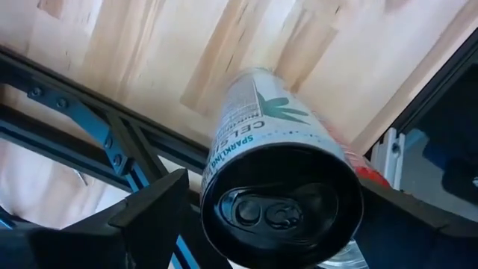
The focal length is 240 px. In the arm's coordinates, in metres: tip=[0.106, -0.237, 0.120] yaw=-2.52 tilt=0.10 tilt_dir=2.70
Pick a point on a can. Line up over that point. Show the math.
Can: at (282, 202)
Going straight down, the gripper lands at: (263, 179)
Error right in the picture ~ 0.004 m
Error up in the picture ~ 0.007 m (measured in the arm's xy plane; from this camera angle, the point appears below the landing spot)
Picture right, in the arm's axes = (cos(yaw), sin(yaw)) = (cos(-2.52), sin(-2.52)) = (-0.813, -0.582)
Picture up, in the arm's axes = (-sin(yaw), cos(yaw)) = (0.582, -0.813)
Move = error right * picture right + error up * picture up = 0.004 * (-0.813, -0.582) + 0.007 * (0.582, -0.813) = (0.001, -0.008) m
Goal = tip + move = (0.106, -0.237) + (0.001, -0.008) = (0.107, -0.245) m
Length of the move = sqrt(0.001**2 + (-0.008)**2) = 0.008 m
Lined up before moving (within 0.02 m)? 0.008 < 0.02, so yes
